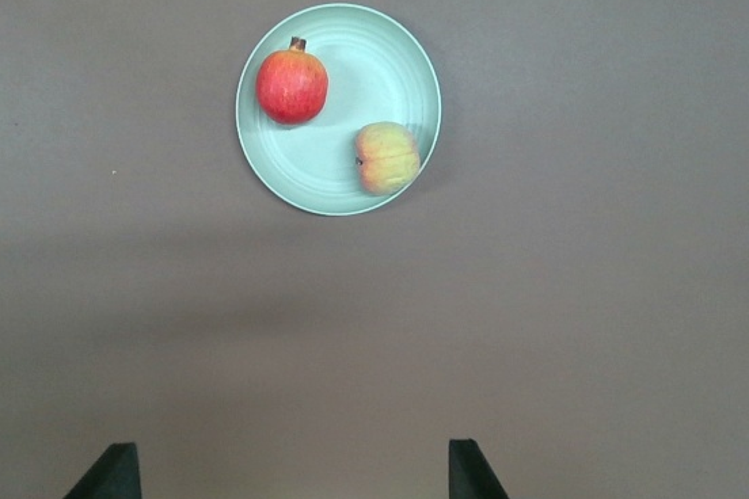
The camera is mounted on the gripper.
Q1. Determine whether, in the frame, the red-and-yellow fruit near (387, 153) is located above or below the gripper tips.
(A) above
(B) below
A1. (A)

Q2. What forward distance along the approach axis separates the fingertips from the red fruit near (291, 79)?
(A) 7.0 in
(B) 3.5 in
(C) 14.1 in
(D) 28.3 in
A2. (C)

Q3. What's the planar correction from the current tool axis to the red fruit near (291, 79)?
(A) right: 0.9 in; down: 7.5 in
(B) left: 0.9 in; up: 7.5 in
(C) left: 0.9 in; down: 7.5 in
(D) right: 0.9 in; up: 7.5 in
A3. (B)

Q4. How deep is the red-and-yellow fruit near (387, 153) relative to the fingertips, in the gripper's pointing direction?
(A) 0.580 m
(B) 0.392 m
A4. (B)

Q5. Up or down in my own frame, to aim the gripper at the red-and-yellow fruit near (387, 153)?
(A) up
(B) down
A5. (A)

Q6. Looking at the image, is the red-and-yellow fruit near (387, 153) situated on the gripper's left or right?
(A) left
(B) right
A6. (B)

